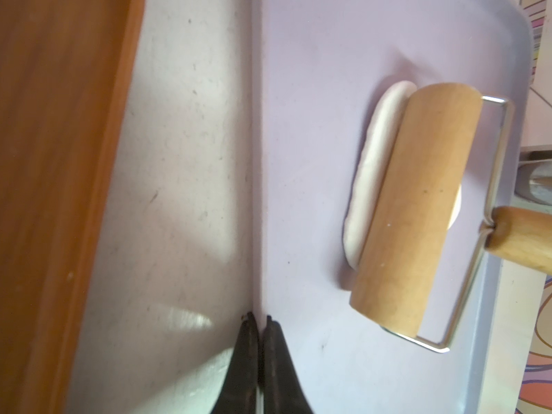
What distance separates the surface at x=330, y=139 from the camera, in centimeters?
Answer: 10.6 cm, roughly.
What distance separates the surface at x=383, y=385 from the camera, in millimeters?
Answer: Roughly 155 mm from the viewpoint.
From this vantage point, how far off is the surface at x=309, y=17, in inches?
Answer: About 3.5 in from the camera.
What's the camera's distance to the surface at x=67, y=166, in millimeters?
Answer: I'd estimate 56 mm.
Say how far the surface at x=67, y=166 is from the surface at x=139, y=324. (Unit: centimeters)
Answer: My estimate is 5.1 cm.
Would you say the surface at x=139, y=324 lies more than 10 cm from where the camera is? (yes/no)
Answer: No
